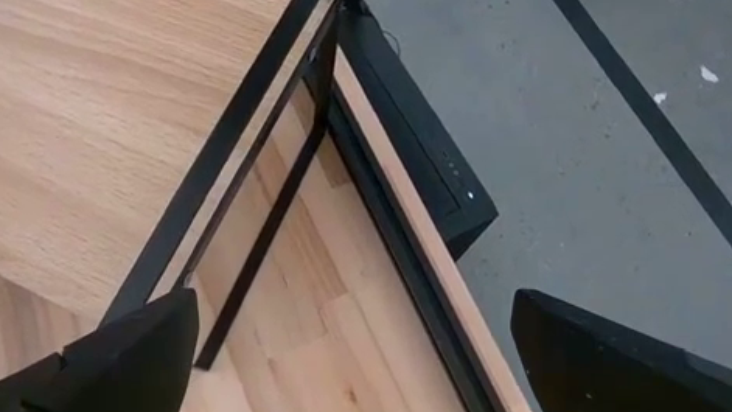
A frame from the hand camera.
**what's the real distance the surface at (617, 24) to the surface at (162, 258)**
167.1 cm

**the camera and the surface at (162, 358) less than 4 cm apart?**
no

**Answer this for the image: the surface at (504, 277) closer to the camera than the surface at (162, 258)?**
no

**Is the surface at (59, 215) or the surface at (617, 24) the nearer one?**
the surface at (59, 215)

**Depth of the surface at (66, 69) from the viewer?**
24.0 cm

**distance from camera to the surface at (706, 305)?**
127.9 cm

